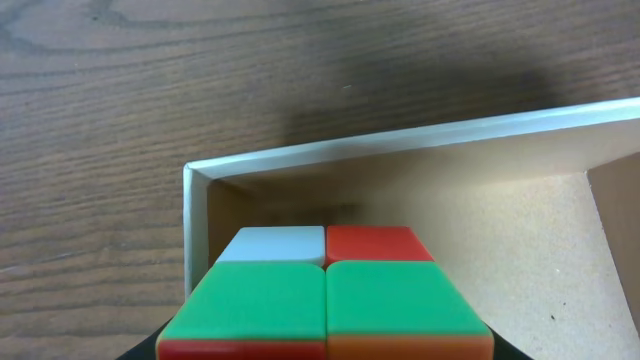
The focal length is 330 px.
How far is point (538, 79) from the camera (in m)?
0.195
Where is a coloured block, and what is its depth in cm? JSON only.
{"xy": [283, 244], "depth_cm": 8.7}
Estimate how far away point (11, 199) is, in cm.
21.4
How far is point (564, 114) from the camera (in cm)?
8.8
